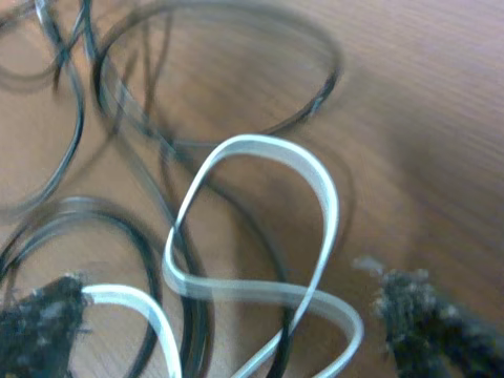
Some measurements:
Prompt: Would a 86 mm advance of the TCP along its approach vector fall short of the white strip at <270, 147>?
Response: Yes.

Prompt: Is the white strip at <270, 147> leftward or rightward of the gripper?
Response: right

